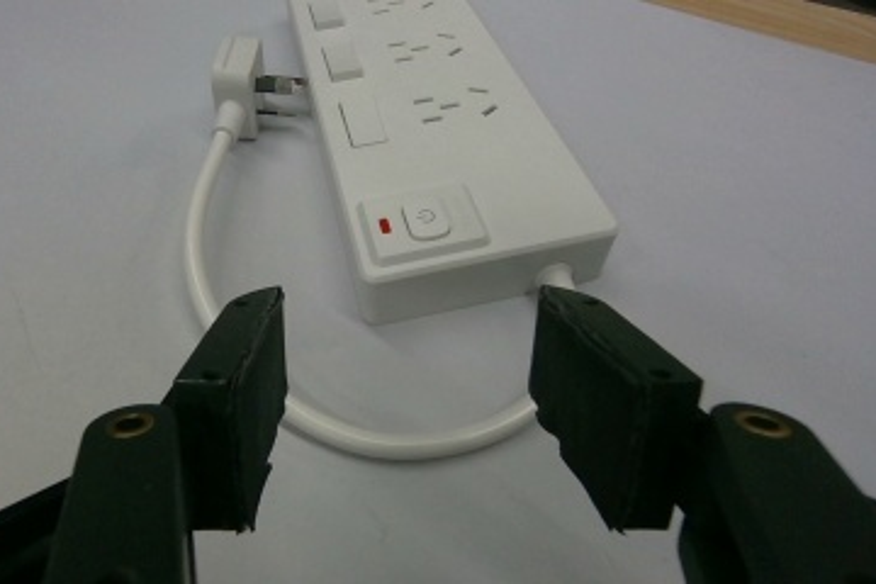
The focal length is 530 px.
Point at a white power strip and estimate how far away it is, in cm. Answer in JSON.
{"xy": [473, 208], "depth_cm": 17.6}
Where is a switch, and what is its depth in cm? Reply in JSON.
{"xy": [337, 52], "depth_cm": 23.5}
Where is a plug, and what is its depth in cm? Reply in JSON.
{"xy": [242, 81], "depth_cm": 21.9}
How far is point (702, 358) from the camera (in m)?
0.169
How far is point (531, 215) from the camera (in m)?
0.175
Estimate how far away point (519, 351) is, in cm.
17.4
